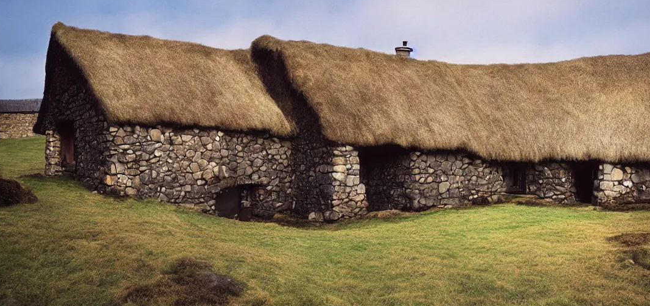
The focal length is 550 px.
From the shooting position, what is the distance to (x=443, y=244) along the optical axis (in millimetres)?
12399

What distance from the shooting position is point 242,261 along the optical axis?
1019 cm

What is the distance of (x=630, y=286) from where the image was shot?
908 centimetres

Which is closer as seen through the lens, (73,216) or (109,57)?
(73,216)

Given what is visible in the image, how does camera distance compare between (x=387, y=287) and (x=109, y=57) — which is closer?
(x=387, y=287)

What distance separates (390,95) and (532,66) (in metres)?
7.66

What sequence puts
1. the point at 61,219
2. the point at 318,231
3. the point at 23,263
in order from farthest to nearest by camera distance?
the point at 318,231 > the point at 61,219 > the point at 23,263

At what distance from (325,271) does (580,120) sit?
13.6 m

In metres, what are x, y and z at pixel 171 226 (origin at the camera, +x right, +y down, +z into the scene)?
(-3.60, 1.72, 12.93)

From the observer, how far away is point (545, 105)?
819 inches

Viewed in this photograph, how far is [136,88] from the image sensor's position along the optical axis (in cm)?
1666

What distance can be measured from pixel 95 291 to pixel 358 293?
4.10 metres

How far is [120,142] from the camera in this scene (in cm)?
1567

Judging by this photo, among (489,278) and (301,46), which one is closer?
(489,278)

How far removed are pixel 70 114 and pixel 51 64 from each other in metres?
2.70

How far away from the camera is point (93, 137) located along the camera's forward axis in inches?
656

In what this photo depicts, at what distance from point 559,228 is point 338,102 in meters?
7.78

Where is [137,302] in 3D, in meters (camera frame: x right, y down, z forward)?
(-2.71, 2.16, 7.95)

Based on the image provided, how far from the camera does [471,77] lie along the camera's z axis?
2235 cm

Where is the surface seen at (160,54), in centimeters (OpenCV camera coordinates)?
(-563, -337, 1887)

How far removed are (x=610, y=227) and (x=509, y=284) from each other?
584 centimetres

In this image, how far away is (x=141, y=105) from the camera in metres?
16.1

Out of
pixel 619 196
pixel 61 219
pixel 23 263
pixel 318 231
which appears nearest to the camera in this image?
pixel 23 263
